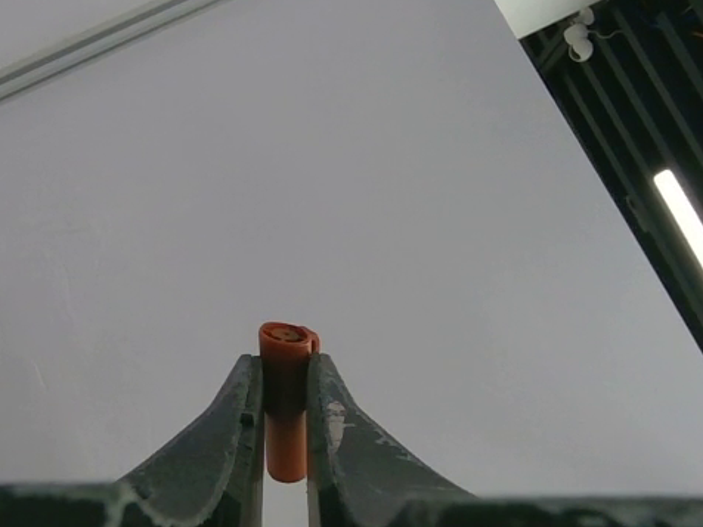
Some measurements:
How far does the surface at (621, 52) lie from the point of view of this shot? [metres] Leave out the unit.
2.409

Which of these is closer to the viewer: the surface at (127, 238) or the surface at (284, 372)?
surface at (284, 372)

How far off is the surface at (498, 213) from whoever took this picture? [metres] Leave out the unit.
0.847

